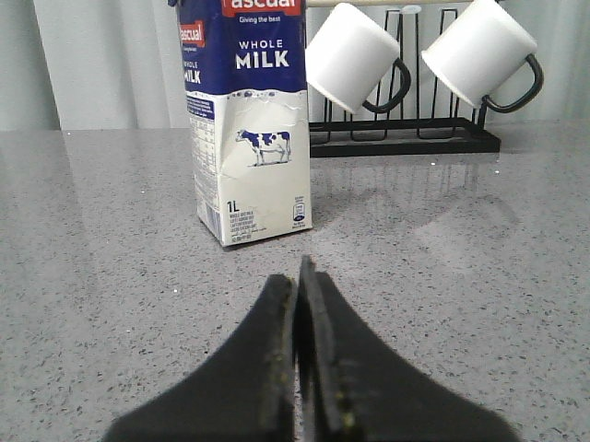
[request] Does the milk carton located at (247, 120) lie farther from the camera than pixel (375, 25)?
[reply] No
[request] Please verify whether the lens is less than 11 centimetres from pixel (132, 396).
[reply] No
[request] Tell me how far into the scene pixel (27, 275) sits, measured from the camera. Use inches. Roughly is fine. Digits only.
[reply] 12
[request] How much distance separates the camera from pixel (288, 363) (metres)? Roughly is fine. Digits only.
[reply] 0.08
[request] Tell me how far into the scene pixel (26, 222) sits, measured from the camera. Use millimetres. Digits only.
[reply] 400
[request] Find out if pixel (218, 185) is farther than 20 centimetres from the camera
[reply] Yes
